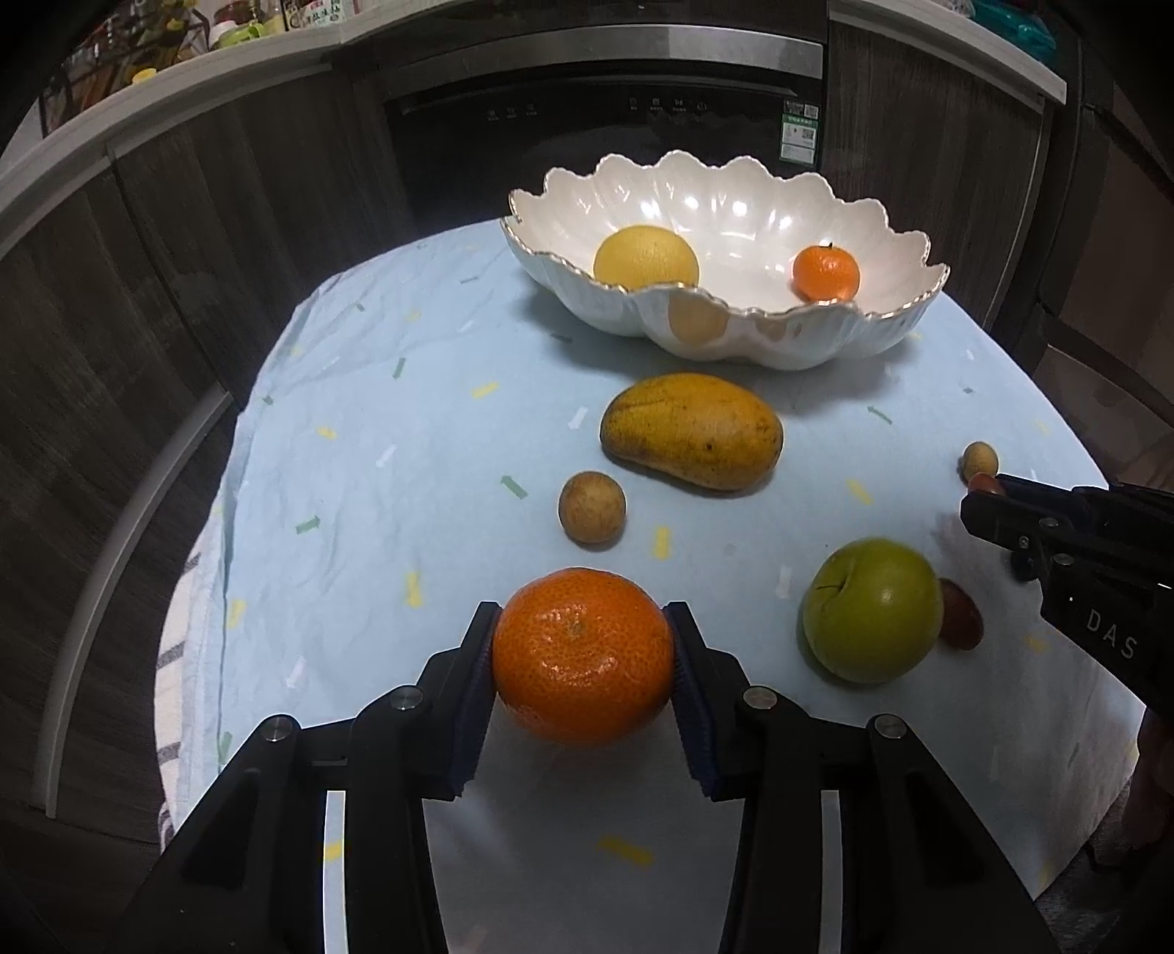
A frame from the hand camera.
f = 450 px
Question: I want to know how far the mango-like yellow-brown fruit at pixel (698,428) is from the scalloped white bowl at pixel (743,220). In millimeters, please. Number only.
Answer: 271

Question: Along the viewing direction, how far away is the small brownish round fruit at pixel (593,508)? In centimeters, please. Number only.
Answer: 15.8

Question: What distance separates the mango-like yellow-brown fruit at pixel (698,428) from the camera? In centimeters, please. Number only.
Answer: 16.5

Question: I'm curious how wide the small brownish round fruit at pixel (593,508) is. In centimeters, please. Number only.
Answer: 2.4

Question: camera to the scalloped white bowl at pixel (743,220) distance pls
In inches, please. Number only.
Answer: 12.3

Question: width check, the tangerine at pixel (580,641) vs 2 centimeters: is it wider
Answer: yes

